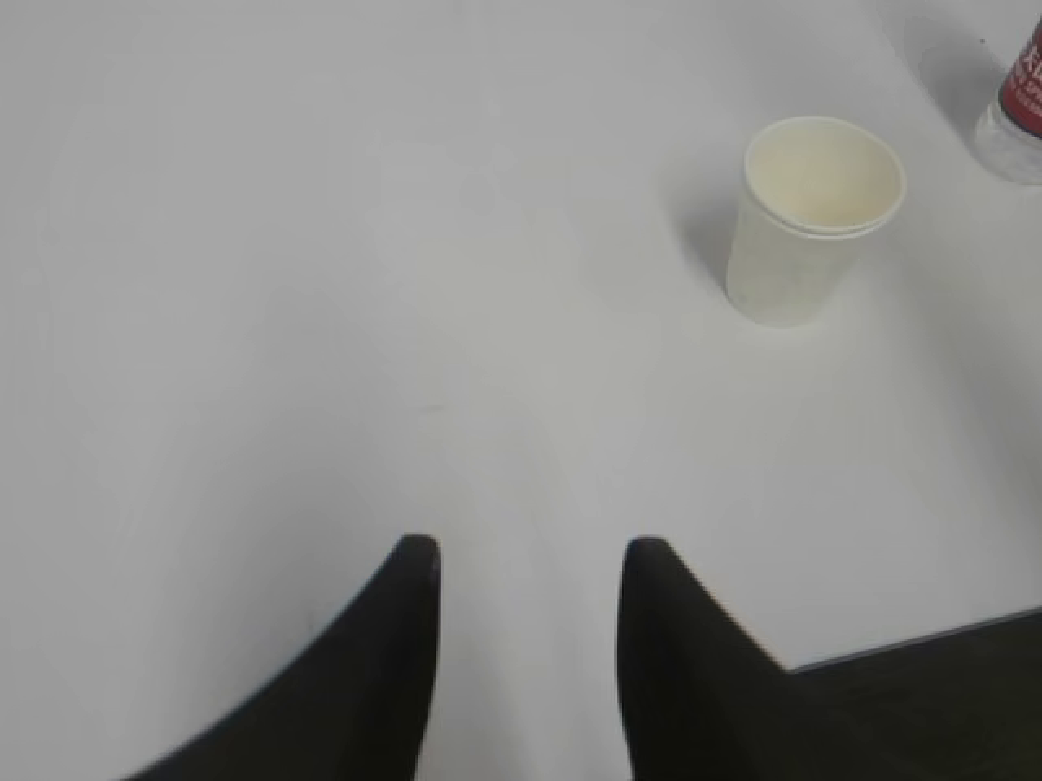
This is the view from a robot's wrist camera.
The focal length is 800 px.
Width-wise, the cup comes in at 61 millimetres.
In this image, the depth of the cup is roughly 392 millimetres.
Measured in 3D, the distance from the cup at pixel <826, 186> to the bottle at pixel <1006, 139> is 134 millimetres.
From the lens, the bottle is about 443 millimetres away.
